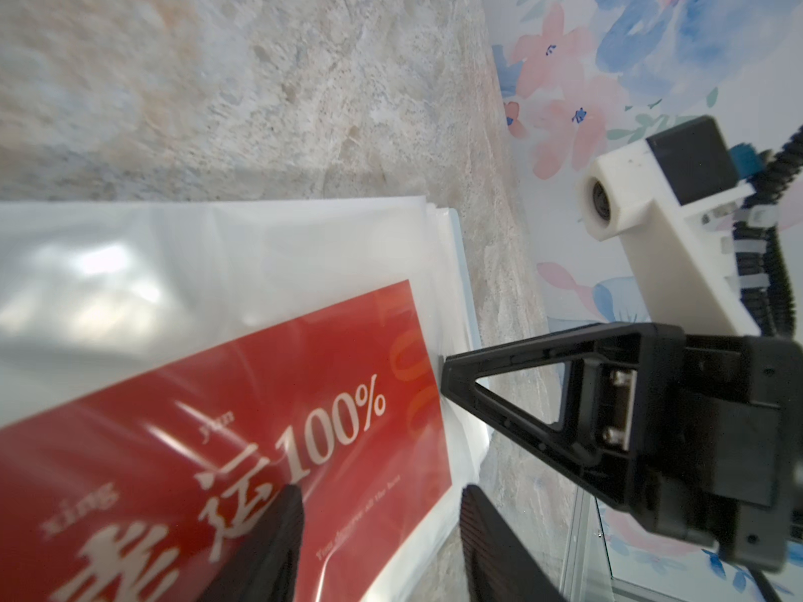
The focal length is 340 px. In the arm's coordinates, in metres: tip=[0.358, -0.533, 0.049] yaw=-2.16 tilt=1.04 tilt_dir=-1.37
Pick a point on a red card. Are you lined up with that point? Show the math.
Red card: pixel (326, 383)
Where the gripper would land if it went straight down: (332, 482)
Offset right in the picture ≈ -0.004 m
Offset up in the picture ≈ 0.029 m
Picture right, in the arm's axes = (cos(yaw), sin(yaw)) = (cos(-2.16), sin(-2.16)) = (-0.556, -0.831)
Picture up, in the arm's axes = (-sin(yaw), cos(yaw)) = (0.831, -0.556)
Move = offset right × picture right + offset up × picture up = -0.004 × (-0.556, -0.831) + 0.029 × (0.831, -0.556) = (0.026, -0.013) m
New position = tip + move = (0.358, -0.533) + (0.026, -0.013) = (0.384, -0.546) m
Distance to move = √(0.026² + (-0.013)²) = 0.029 m
Lined up (within 0.02 m)? 0.029 ≥ 0.02, so no
